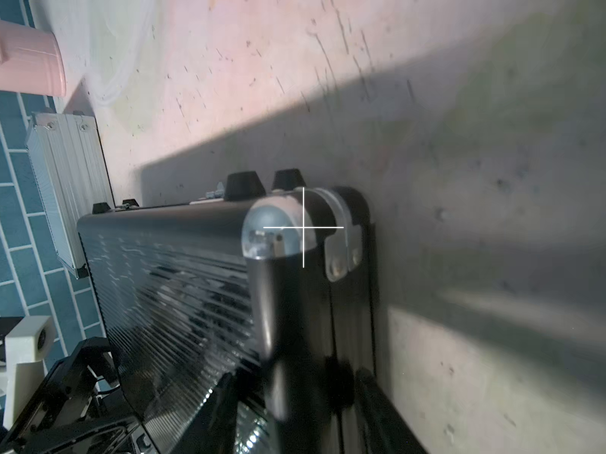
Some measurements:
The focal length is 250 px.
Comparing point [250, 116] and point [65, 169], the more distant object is point [65, 169].
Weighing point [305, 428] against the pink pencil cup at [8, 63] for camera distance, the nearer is point [305, 428].
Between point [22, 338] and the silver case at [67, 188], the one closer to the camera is point [22, 338].
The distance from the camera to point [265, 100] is 5.6 inches.
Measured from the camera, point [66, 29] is 13.6 inches away.
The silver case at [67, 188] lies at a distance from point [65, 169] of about 0.9 inches.
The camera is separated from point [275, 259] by 2.6 inches.
